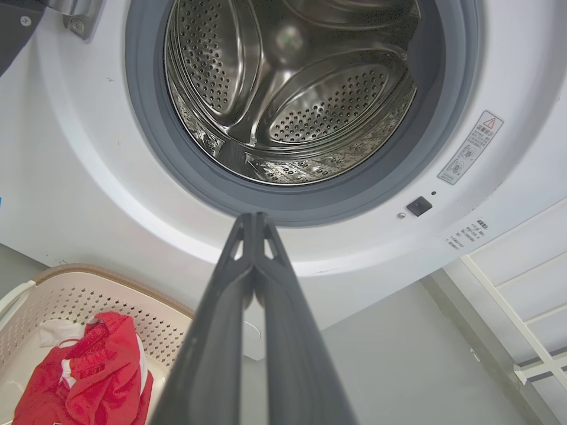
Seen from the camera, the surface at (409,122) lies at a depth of 33.6 centimetres.
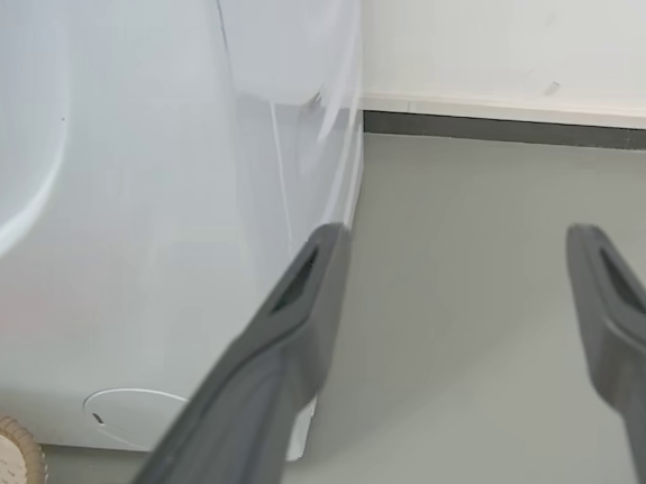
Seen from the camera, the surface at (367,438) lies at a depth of 56.9 centimetres.
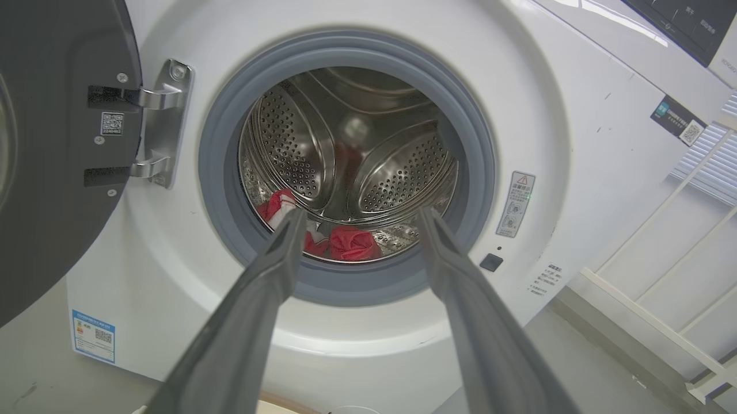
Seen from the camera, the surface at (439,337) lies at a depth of 40.2 centimetres.
